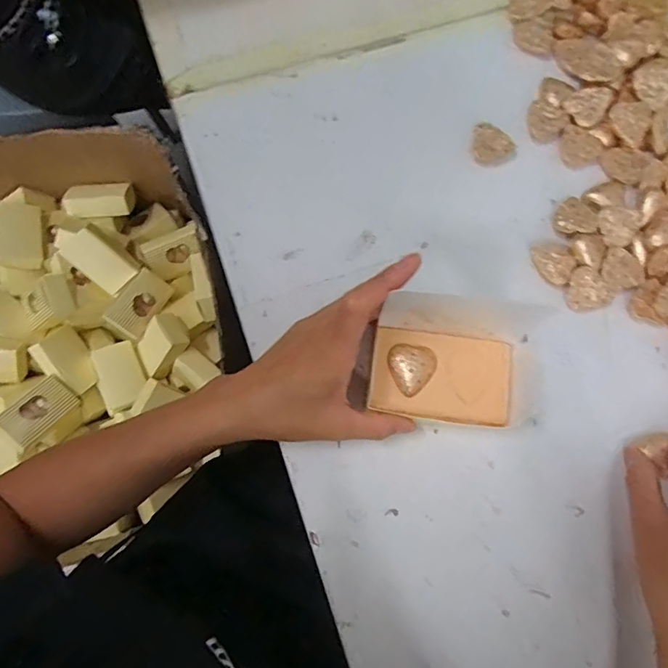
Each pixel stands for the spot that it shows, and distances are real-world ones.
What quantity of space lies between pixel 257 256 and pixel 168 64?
19.3 cm

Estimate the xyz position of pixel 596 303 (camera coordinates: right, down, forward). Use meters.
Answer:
(0.198, -0.023, 0.369)

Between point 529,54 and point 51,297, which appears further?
point 51,297

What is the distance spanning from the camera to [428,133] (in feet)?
1.349

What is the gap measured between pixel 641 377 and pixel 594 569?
14.3 centimetres

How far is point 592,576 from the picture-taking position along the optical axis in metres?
0.335

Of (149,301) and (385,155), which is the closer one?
(385,155)

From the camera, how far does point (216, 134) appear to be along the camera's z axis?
394 millimetres

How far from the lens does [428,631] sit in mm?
325

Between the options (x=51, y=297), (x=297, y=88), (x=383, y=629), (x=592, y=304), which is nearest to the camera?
(x=383, y=629)

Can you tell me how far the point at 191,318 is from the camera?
2.574ft

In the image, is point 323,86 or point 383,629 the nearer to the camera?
point 383,629

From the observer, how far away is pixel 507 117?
16.30 inches

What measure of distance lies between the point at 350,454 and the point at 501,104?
1.043 feet

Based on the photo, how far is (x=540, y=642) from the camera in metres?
0.328

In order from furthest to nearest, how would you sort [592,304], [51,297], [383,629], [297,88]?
[51,297] → [297,88] → [592,304] → [383,629]

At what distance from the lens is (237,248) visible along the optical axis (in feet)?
1.231

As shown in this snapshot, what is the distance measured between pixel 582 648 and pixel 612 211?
31.4 cm

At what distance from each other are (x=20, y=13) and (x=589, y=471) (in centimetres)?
78.1

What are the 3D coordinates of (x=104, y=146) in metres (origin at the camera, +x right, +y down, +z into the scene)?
(-0.350, -0.286, 0.745)

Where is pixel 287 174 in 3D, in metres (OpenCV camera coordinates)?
(-0.037, -0.129, 0.395)

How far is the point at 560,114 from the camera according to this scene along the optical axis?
1.317 feet

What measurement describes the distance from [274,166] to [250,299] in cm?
11.3
